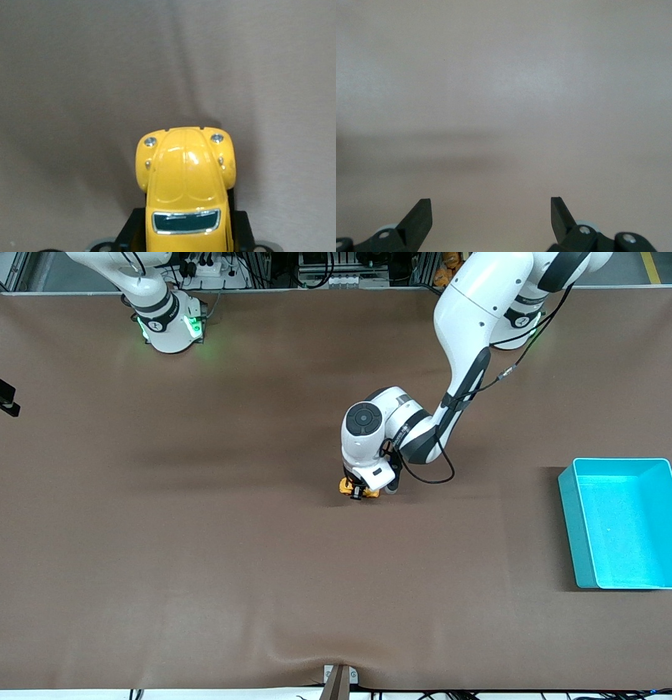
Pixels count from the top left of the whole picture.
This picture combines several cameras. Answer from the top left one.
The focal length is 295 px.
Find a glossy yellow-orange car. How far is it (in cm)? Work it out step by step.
Location: (187, 214)
Opposite edges: (145, 215), (229, 215)
Span in pixels = 229 − 145 = 84 px
Actual span ≈ 3.5 cm
Distance from the camera = focal length × actual span / span in pixels = 295 × 3.5 / 84 = 12.3 cm
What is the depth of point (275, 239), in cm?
15.9
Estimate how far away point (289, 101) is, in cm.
15.1
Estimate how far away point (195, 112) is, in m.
0.149
